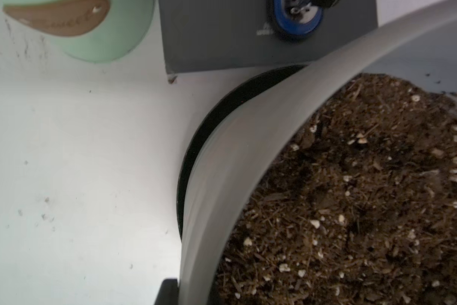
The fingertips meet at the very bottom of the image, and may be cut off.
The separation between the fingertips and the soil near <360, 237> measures 0.10 metres.
